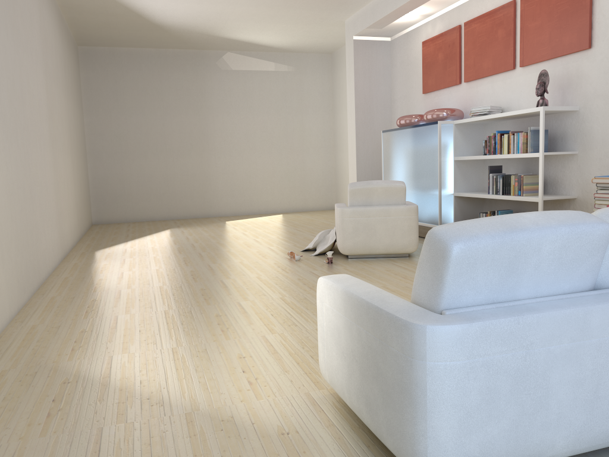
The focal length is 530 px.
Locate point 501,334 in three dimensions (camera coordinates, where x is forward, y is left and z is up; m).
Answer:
(1.57, -0.59, -0.32)

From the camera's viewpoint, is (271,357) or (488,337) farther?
(271,357)

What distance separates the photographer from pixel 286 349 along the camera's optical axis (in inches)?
119

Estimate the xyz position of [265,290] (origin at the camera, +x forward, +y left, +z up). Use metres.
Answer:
(4.50, 0.33, -0.53)

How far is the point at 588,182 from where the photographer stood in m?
5.42

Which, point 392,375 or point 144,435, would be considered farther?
point 144,435

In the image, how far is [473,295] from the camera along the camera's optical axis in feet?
5.49

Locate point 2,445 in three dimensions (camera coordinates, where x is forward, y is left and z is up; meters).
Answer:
(2.06, 1.18, -0.85)

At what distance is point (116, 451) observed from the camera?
1.98 m

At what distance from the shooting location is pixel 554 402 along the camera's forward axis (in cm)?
166

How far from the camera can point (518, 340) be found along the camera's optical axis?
1.60 m

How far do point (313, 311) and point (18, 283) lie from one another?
2340 mm

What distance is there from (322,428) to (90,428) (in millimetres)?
958

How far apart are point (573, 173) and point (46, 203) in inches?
221

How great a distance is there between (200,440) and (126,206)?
9.73m

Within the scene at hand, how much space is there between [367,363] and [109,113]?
33.8 ft

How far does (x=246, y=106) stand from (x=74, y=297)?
310 inches

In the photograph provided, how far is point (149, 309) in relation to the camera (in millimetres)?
4015

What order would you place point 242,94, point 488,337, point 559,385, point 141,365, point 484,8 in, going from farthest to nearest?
point 242,94
point 484,8
point 141,365
point 559,385
point 488,337

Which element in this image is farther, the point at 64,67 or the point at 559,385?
the point at 64,67

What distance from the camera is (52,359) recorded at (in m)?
3.00

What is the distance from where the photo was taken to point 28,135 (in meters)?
4.97

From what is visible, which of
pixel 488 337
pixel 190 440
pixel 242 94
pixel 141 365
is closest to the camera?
pixel 488 337
